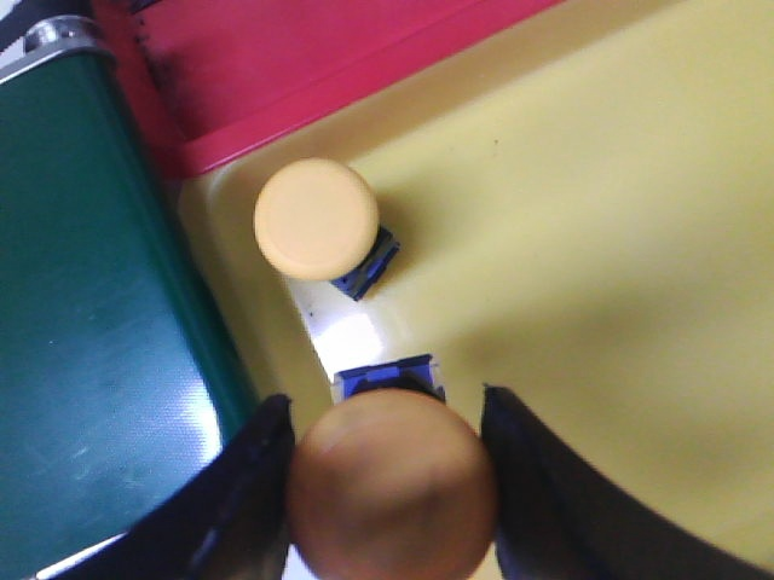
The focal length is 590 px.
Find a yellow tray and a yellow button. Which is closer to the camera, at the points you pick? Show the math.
Yellow tray: pixel (571, 174), depth ≈ 25.5 cm
Yellow button: pixel (316, 224), depth ≈ 18.1 cm
Depths: 18.1 < 25.5
Closer to the camera: yellow button
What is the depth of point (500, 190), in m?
0.257
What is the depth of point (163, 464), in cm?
18.4
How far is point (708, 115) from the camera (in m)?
0.254
